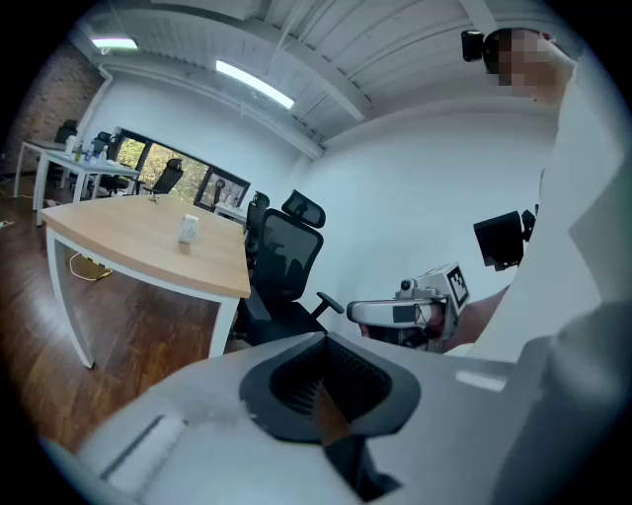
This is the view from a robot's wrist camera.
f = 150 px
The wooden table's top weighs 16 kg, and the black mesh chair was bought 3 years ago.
Say which is nearer to the lens: the spot at pixel (362, 171) or the spot at pixel (407, 194). The spot at pixel (407, 194)
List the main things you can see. Tables, office chairs, a small white item, windows, ceiling lights, a person, a handheld device
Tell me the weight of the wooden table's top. The wooden table's top weighs 16 kg.
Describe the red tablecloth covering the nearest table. The nearest table has no tablecloth; its light wood top is bare.
How much more depth does the spot at pixel (305, 294) have than the spot at pixel (254, 308)? Answer in cm. 91.7 centimeters
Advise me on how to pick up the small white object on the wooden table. Grip it gently by its sides and lift straight up.
At what distance from the camera does the tape at (189, 229) appear? Answer in cm. 41.7 centimeters
Find the distance between the spot at pixel (276, 183) and the camera. Answer in cm. 293.0 centimeters
